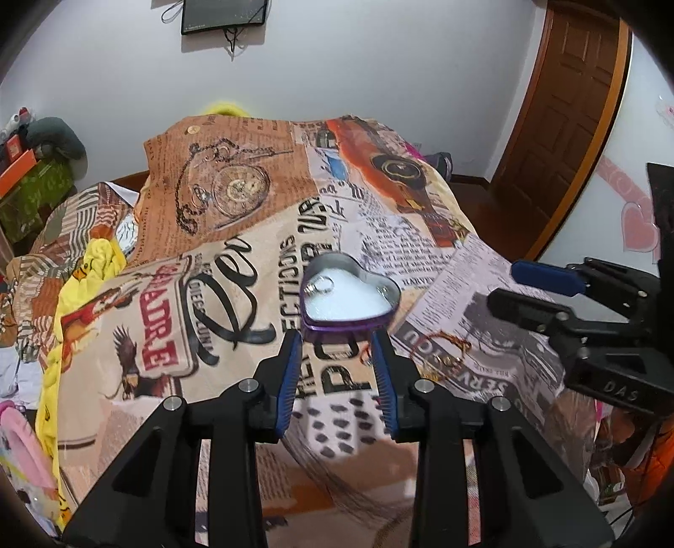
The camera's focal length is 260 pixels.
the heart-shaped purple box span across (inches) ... 3.8
